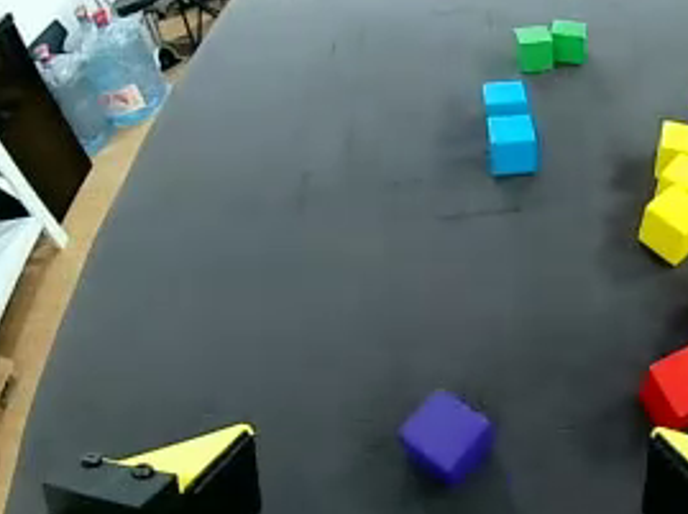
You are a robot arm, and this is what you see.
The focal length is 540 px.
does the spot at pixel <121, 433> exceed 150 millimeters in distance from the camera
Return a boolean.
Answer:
true
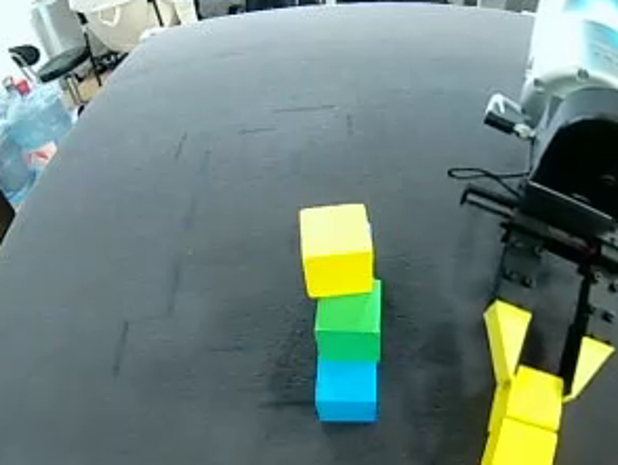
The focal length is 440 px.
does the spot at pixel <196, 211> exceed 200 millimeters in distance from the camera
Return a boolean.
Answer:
true
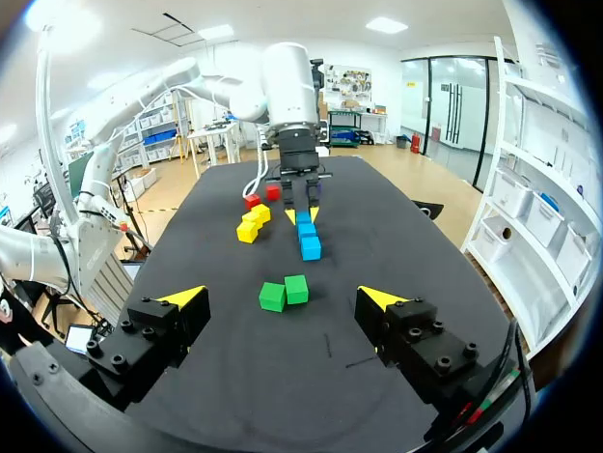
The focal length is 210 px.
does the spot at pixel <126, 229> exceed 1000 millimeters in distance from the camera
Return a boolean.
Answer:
false
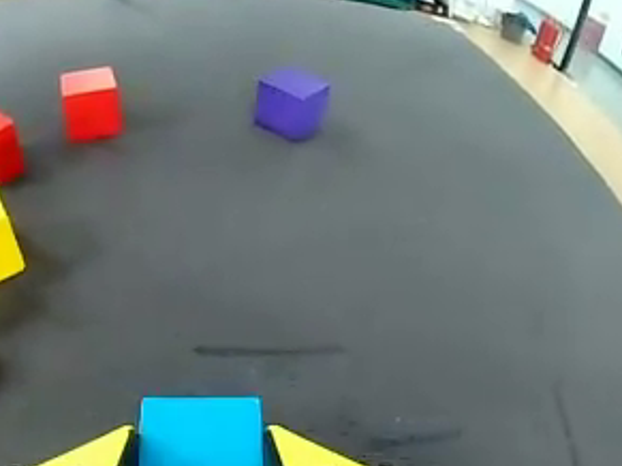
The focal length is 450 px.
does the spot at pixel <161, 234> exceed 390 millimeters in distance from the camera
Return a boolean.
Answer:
false
